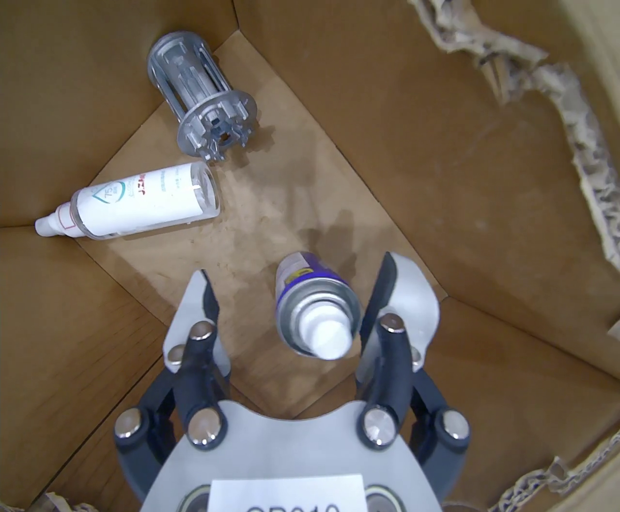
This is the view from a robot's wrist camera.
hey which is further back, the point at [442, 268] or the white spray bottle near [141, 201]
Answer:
the point at [442, 268]
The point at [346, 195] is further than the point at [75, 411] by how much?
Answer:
7.7 centimetres
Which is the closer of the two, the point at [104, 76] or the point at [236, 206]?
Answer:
the point at [104, 76]
